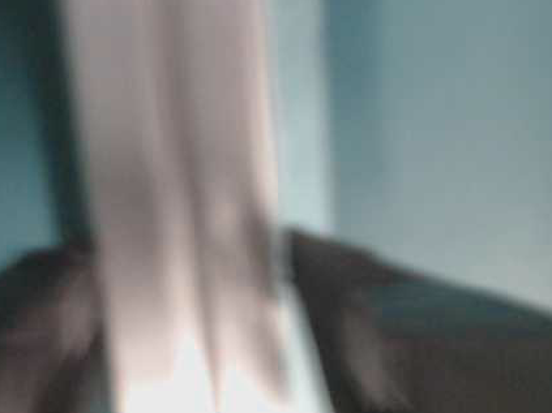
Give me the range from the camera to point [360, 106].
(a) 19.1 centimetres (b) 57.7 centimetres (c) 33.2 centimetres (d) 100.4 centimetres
(a) 19.1 centimetres
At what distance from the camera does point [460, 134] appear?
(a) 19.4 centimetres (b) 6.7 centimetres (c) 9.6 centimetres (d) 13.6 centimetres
(a) 19.4 centimetres
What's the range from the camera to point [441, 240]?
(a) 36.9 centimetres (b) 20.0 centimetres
(b) 20.0 centimetres
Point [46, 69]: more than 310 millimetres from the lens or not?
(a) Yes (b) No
(b) No
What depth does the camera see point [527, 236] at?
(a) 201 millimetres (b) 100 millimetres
(a) 201 millimetres
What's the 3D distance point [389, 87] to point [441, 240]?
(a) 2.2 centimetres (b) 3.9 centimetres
(b) 3.9 centimetres
